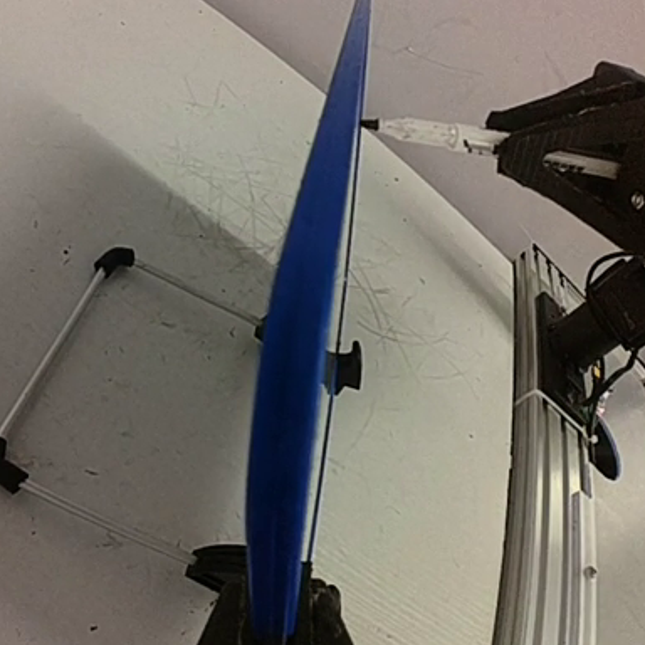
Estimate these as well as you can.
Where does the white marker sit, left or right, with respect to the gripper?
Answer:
right
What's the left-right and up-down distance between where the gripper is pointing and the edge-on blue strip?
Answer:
right by 0.2 cm, up by 6.5 cm
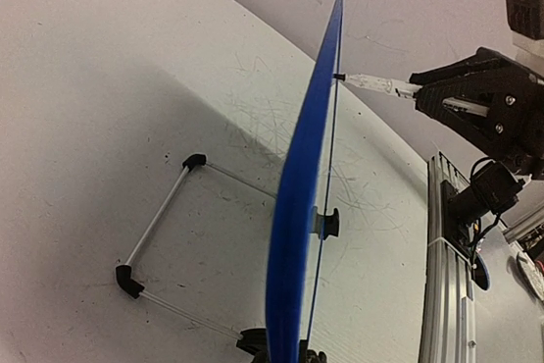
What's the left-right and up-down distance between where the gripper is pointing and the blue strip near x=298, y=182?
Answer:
right by 0.1 cm, up by 6.5 cm
